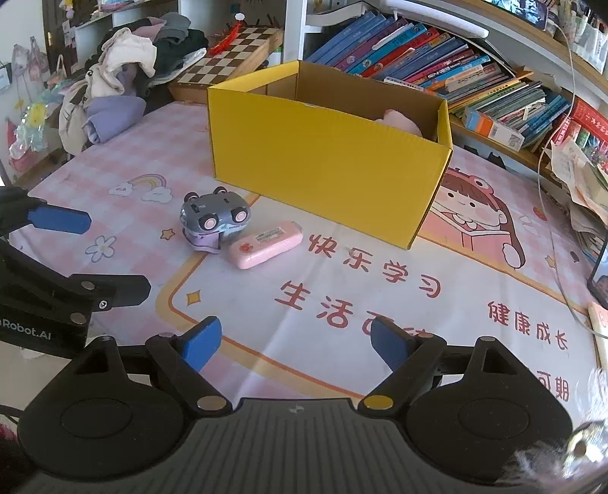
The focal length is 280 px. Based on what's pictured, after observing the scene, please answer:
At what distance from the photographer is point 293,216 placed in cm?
29.8

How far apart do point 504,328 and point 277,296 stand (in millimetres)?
227

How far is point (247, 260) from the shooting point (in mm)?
235

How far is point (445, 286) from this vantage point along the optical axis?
25.2 centimetres

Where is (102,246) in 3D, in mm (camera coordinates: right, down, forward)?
(-206, -8, 249)

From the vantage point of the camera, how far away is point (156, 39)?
0.478 m

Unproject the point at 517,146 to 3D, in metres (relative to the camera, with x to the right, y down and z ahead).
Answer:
(0.491, -0.239, 0.452)

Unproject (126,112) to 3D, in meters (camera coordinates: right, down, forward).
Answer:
(-0.318, -0.265, 0.411)

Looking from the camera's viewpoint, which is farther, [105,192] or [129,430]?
[105,192]

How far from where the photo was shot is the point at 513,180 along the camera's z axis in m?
0.442

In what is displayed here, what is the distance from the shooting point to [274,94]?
35.9 cm

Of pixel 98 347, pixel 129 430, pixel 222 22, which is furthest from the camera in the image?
pixel 222 22

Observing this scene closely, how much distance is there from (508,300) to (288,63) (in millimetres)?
428

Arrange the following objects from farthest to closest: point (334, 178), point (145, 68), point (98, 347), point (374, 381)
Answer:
point (145, 68), point (334, 178), point (374, 381), point (98, 347)

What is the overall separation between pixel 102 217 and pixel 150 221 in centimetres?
7.2

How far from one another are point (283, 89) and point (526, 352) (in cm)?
46.1

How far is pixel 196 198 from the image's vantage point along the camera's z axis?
0.785 feet

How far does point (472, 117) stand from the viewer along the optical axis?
0.464m

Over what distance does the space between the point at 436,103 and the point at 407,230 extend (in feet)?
0.736

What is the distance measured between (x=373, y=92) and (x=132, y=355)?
0.430 m

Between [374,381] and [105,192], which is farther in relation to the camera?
[105,192]

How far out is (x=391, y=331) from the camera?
102 millimetres

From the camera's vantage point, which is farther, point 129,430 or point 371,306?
point 371,306
